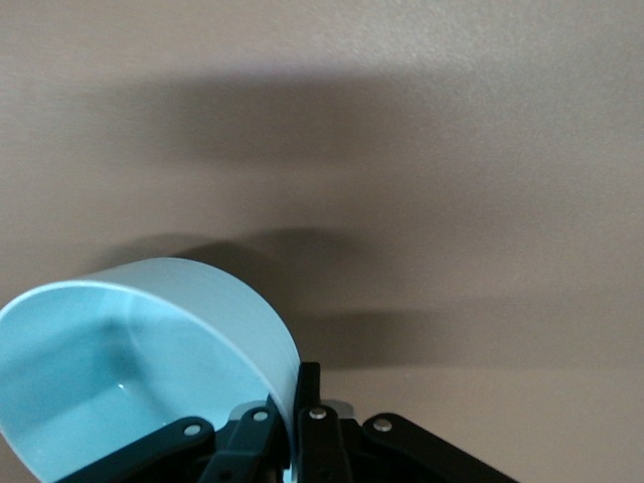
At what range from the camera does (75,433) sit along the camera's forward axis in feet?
0.464

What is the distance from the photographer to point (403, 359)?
178 millimetres

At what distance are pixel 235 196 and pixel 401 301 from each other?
0.270ft

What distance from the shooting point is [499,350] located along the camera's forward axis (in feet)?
0.562

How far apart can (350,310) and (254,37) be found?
11.4 centimetres

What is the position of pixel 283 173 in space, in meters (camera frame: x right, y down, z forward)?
(-0.016, -0.027, 0.152)

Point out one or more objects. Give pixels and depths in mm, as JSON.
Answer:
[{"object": "bowl", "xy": [131, 363], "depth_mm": 163}]

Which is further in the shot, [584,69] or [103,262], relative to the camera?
[103,262]

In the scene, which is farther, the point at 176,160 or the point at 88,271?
the point at 88,271

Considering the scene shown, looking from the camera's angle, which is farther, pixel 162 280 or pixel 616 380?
pixel 616 380

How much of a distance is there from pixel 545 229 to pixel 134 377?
7.03 inches

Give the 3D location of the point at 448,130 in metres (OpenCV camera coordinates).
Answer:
(0.045, -0.041, 0.141)

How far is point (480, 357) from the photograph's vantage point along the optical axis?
0.173 metres

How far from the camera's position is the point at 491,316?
0.166 meters

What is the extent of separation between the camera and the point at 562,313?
0.531 ft

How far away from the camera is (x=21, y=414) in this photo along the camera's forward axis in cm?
13.0

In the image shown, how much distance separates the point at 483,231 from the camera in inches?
6.02
